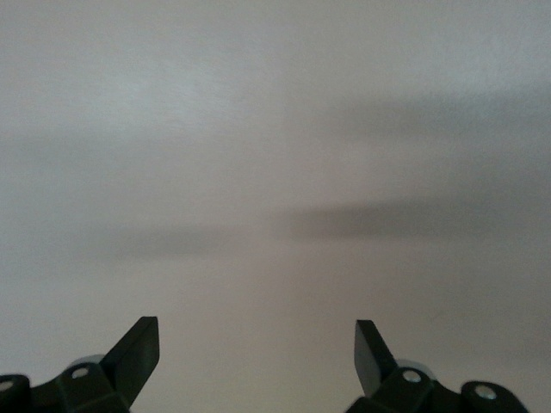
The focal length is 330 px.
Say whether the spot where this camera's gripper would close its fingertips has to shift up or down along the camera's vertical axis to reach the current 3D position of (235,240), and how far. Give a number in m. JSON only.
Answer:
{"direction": "up", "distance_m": 0.033}

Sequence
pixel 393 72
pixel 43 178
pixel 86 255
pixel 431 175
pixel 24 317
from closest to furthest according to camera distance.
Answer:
1. pixel 393 72
2. pixel 431 175
3. pixel 43 178
4. pixel 86 255
5. pixel 24 317

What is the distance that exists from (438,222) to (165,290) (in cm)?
28.0

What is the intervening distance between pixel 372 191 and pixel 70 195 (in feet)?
0.957

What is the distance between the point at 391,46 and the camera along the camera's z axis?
26.6 centimetres

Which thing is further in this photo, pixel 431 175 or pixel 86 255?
pixel 86 255

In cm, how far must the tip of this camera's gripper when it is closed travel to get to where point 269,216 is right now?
16.4

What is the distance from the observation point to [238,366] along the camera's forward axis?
0.374 m

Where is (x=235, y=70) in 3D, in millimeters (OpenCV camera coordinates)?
(-36, -118, 281)

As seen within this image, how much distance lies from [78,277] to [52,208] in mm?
78

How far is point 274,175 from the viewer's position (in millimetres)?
306

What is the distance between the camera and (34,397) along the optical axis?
10.4cm

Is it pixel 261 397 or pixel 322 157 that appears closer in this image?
pixel 322 157

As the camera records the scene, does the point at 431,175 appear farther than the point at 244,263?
No

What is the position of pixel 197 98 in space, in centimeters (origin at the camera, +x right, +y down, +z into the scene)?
(-7.0, -9.8, 29.0)

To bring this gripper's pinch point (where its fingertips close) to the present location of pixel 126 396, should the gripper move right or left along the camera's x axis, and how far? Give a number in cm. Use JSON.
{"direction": "left", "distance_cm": 4.5}

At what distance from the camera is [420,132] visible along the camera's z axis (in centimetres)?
28.5

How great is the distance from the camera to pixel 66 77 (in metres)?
0.293

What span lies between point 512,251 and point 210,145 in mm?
298

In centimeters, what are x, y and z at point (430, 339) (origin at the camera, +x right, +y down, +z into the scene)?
(15.9, 13.5, 34.5)

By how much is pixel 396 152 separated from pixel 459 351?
0.733ft

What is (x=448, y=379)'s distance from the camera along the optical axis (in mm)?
358

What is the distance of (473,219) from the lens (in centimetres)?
30.4

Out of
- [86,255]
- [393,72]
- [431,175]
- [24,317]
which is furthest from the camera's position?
[24,317]

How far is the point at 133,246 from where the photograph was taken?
339 mm

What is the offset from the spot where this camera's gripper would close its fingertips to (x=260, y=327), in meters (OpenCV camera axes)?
(-0.009, 0.063, 0.191)

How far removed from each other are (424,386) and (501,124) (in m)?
0.261
